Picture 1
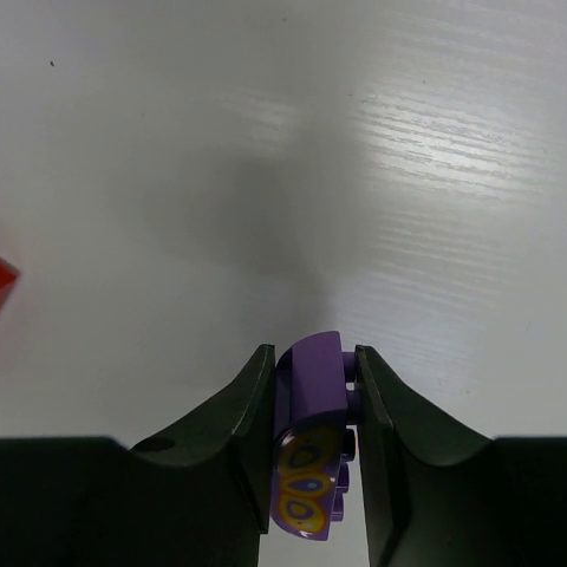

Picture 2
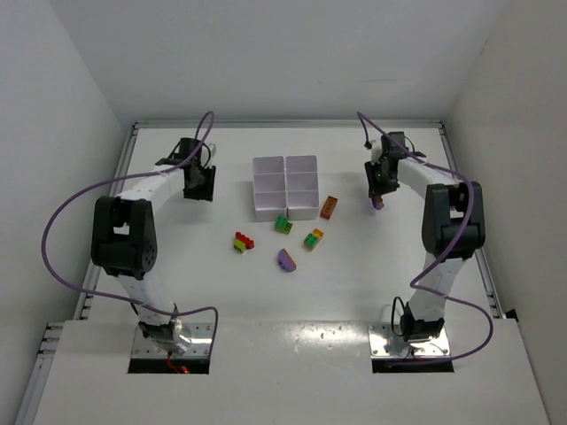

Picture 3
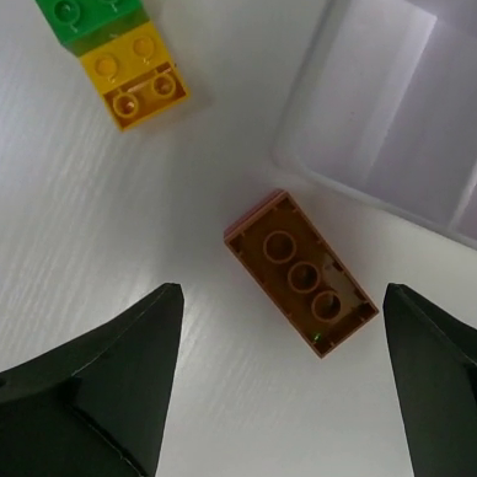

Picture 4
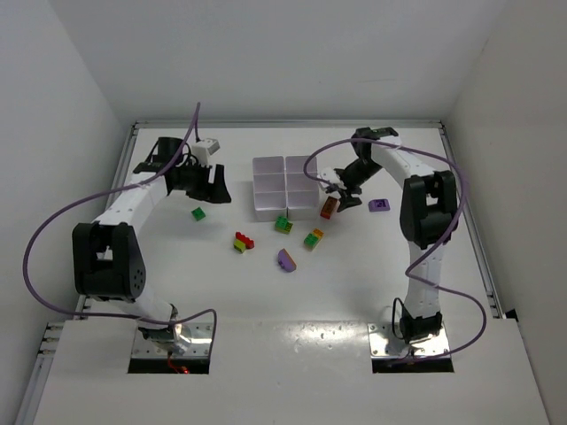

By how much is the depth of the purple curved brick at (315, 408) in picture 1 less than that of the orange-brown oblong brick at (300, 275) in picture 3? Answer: 7.9 cm.
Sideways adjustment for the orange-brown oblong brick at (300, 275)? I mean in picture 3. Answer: 0.7 cm to the right.
